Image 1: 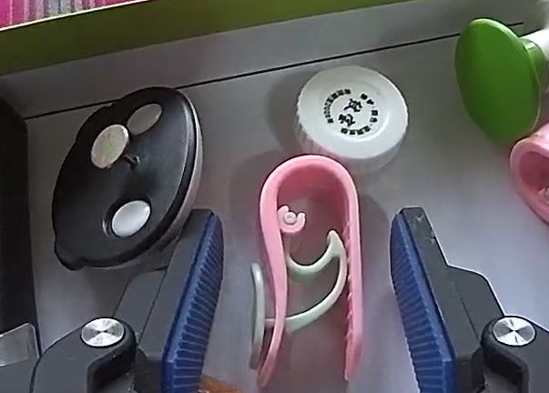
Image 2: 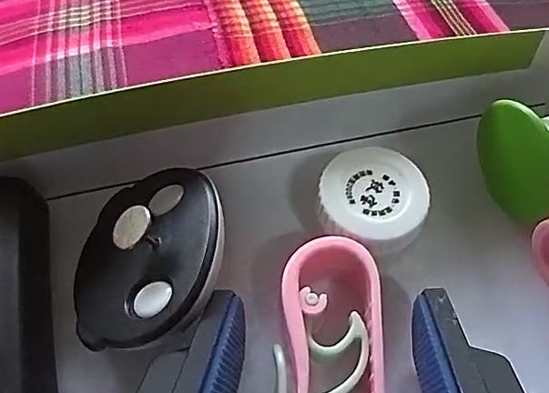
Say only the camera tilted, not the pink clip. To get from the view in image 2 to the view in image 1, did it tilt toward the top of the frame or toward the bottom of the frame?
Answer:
toward the bottom of the frame
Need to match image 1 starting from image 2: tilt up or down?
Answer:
down
